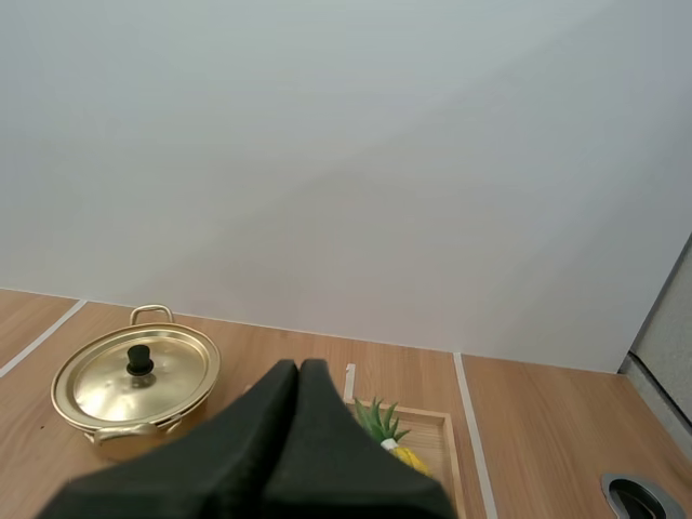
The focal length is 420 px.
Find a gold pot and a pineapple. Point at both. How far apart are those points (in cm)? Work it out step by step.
Gold pot: at (133, 389), depth ≈ 43.7 cm
Pineapple: at (378, 426), depth ≈ 44.5 cm
Gap in the image plane ≈ 26.1 cm
Depth gap = 44.5 - 43.7 = 0.8 cm
Total distance = √(gap in the image plane² + depth gap²) = √(26.1² + 0.8²) = 26.1 cm
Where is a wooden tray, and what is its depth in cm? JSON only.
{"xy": [430, 437], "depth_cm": 50.3}
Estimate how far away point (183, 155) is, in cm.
54.8
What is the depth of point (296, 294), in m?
0.64
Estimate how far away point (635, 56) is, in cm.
45.7
